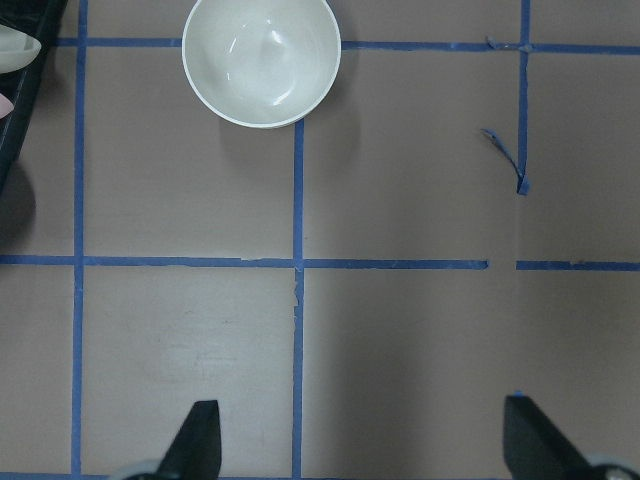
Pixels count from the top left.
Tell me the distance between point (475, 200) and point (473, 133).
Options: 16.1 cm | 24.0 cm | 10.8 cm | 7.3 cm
7.3 cm

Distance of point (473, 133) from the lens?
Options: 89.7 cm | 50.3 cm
50.3 cm

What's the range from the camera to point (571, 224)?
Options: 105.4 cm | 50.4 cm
50.4 cm

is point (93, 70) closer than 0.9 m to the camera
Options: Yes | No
Yes

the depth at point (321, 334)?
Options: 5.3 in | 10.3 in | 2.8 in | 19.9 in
19.9 in

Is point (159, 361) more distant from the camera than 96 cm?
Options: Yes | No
No

